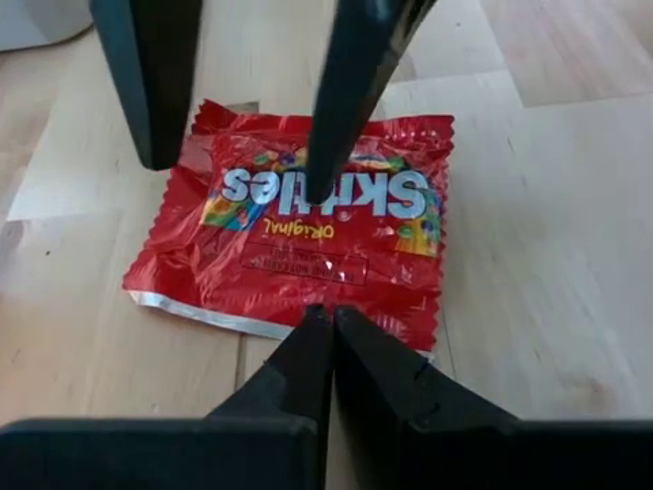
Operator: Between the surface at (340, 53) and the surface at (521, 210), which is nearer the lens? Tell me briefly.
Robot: Going with the surface at (340, 53).
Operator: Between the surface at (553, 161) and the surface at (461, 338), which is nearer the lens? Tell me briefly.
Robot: Going with the surface at (461, 338).
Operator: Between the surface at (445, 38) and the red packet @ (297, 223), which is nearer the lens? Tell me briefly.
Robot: Going with the red packet @ (297, 223).
